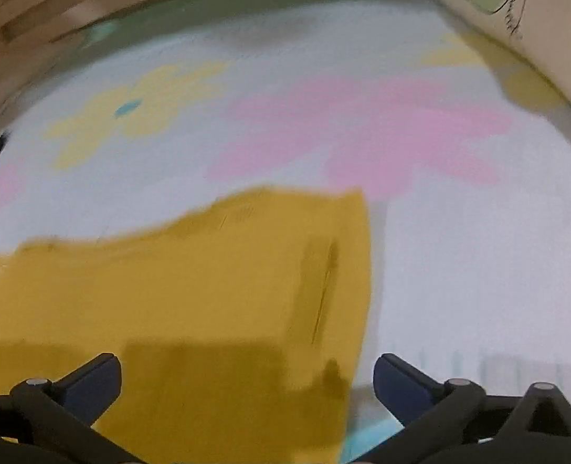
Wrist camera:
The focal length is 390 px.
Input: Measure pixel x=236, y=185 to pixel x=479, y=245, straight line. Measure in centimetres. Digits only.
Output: 20.4
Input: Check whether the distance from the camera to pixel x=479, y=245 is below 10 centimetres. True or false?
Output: False
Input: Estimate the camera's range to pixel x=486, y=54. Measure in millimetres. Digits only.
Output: 423
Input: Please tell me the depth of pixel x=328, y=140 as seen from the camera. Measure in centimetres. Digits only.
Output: 35.3
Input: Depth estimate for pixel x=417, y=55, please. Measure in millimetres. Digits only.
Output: 445
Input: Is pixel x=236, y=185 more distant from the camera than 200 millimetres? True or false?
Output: True
